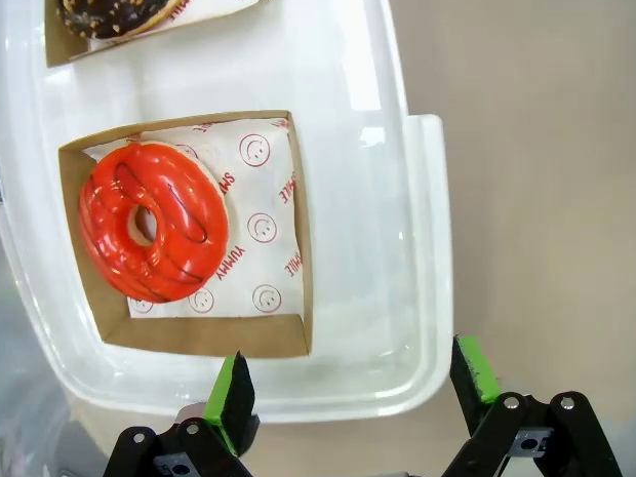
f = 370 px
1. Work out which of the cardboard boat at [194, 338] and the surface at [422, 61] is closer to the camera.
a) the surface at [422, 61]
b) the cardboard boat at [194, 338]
a
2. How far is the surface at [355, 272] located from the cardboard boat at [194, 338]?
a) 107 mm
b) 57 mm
a
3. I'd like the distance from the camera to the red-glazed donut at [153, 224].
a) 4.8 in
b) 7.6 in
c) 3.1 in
b
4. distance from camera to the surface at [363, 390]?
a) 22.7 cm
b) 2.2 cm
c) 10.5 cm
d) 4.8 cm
a
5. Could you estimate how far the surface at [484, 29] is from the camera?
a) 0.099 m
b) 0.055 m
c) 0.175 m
c
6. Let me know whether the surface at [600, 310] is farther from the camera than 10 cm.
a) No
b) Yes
b
